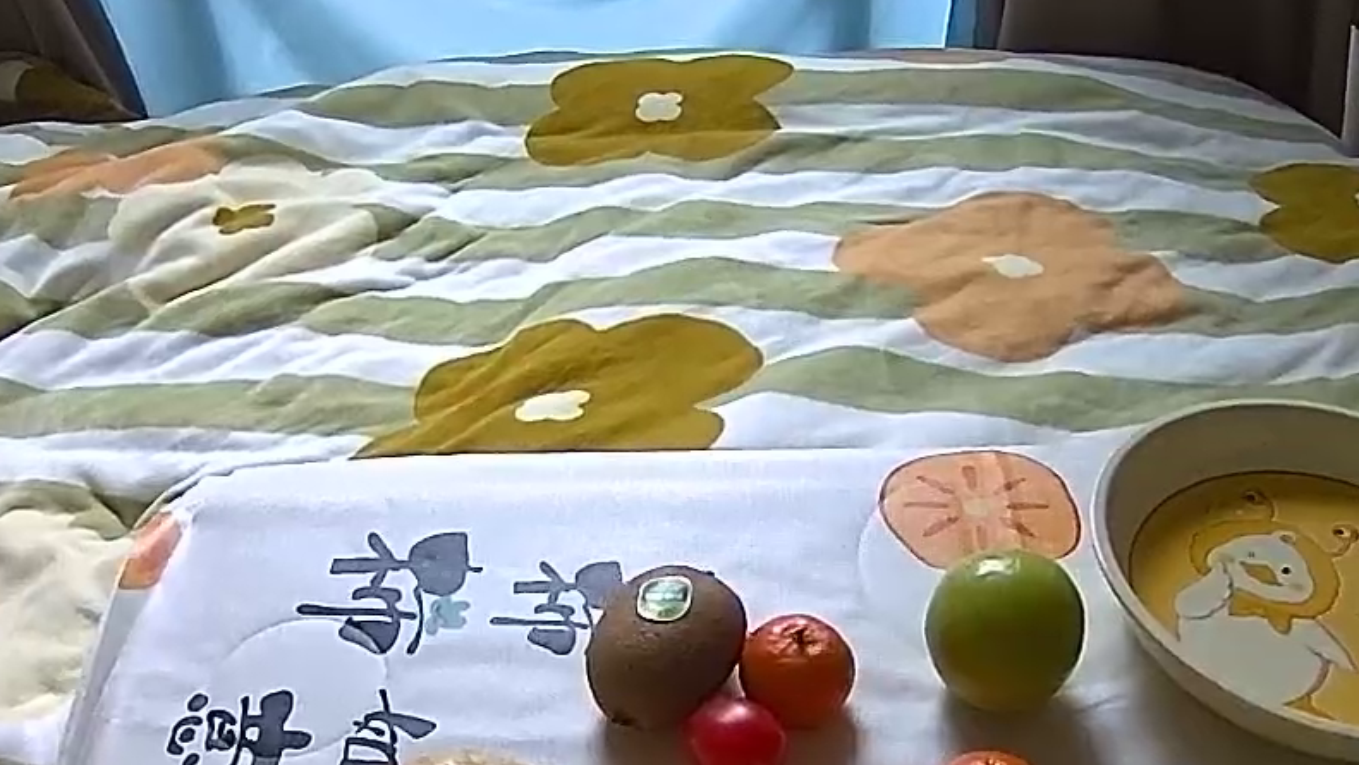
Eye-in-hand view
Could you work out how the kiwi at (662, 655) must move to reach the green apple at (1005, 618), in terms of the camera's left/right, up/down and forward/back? right: 11.2 centimetres, up: 1.2 centimetres, back: 0.0 centimetres
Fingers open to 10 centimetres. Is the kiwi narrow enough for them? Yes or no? yes
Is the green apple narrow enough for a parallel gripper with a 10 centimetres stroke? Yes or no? yes
